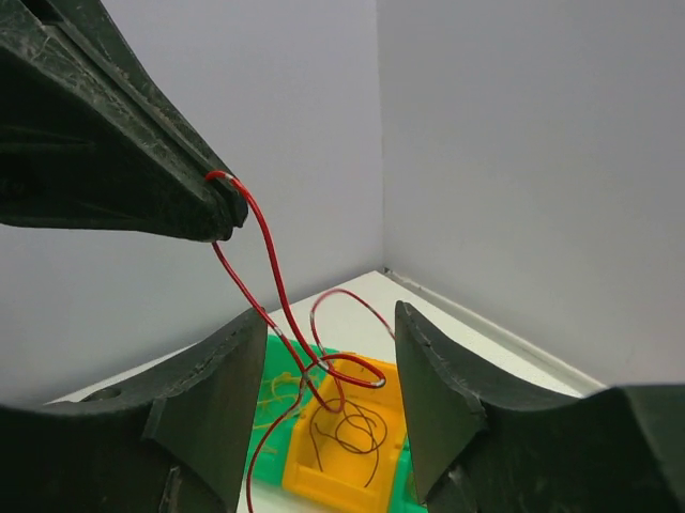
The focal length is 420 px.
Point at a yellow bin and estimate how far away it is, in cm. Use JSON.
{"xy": [344, 454], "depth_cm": 52.0}
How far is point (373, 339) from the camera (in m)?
0.725
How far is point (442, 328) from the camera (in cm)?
74.5
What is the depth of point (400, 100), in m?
0.766
